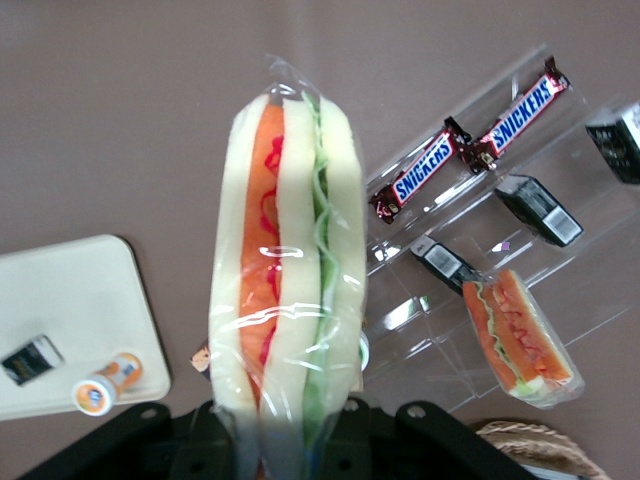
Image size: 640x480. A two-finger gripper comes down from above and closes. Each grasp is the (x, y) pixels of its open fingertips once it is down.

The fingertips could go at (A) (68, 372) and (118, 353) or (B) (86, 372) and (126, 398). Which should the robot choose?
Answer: B

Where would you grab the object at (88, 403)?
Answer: [[88, 366], [124, 405]]

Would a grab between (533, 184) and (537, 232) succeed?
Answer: No

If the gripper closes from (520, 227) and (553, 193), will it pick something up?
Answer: Yes

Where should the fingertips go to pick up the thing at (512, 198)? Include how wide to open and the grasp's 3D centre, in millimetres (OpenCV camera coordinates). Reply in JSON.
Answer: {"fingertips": [[515, 225], [555, 191]], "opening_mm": 50, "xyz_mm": [210, -32, 381]}

